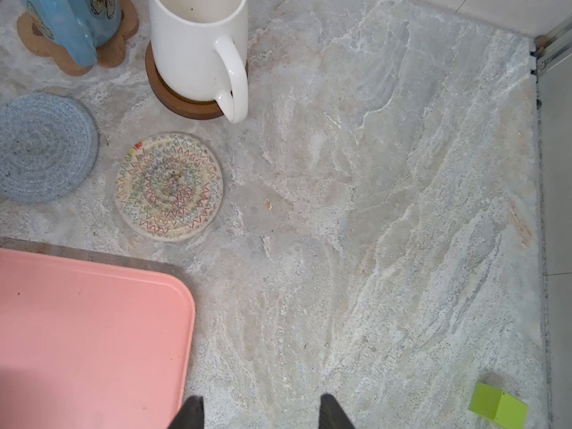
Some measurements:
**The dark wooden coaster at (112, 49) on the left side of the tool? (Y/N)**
Y

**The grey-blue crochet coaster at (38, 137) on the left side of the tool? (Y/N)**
Y

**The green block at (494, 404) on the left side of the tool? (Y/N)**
N

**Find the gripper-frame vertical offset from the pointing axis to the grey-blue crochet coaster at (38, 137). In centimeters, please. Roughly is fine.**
up: 4 centimeters

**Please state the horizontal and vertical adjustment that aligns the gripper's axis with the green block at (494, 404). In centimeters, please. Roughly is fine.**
right: 24 centimeters; down: 18 centimeters

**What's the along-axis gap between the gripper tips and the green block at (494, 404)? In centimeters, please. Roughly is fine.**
13 centimeters

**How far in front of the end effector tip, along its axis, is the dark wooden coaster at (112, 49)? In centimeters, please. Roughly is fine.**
31 centimeters

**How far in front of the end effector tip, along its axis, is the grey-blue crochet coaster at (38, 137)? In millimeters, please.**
241 millimeters

